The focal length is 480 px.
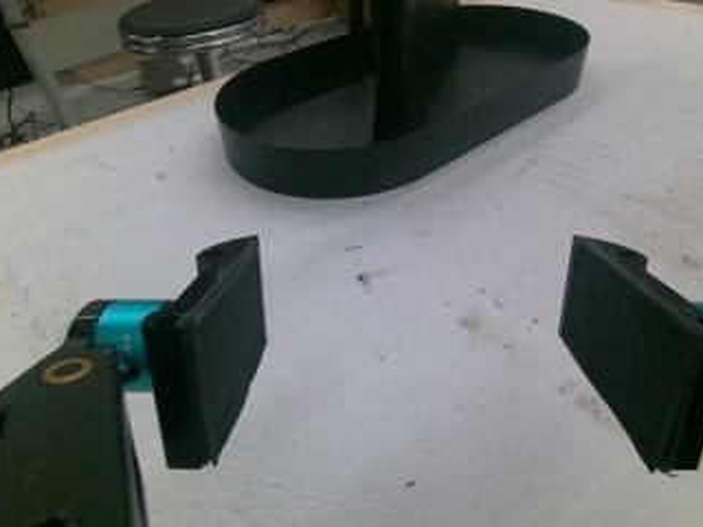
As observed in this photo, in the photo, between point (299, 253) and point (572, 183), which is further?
point (572, 183)

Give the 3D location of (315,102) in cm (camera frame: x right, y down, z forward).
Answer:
(-2.7, -12.0, 35.6)

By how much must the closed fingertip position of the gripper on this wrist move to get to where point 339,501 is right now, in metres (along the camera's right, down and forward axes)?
(-0.018, 0.064, 0.030)

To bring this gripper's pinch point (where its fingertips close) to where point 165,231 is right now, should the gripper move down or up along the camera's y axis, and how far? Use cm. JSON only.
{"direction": "up", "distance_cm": 2.4}

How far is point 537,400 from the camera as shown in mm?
162

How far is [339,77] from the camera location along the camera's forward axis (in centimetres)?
38.0

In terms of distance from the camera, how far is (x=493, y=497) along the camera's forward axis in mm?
140

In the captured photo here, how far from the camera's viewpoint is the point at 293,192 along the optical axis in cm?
26.3

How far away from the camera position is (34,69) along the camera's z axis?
146.2cm

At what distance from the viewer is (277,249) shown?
0.766ft

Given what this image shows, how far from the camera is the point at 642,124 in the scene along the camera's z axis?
299mm

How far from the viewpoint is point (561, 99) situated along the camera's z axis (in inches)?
13.02

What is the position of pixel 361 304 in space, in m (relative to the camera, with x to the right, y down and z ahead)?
(0.004, 0.017, 0.202)

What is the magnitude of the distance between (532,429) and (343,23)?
283.1 centimetres

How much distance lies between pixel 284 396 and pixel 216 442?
9.2cm

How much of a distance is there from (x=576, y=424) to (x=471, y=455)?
0.123 ft

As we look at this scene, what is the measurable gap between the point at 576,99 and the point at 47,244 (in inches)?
13.54

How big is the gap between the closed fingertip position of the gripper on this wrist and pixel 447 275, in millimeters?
101

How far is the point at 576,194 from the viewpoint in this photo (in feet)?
0.81

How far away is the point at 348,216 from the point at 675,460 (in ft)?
0.63

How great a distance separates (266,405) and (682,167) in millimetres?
255

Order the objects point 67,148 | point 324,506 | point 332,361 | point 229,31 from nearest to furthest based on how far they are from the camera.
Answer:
point 324,506, point 332,361, point 67,148, point 229,31

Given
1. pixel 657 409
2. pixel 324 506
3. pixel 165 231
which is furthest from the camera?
pixel 165 231

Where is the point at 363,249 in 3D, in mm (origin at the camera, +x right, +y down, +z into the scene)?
(6, -7, 228)

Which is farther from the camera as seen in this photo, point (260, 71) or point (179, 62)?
point (179, 62)

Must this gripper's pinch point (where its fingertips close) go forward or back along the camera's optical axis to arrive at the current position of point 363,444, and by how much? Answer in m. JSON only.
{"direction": "forward", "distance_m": 0.043}

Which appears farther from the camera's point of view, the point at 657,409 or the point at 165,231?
the point at 165,231
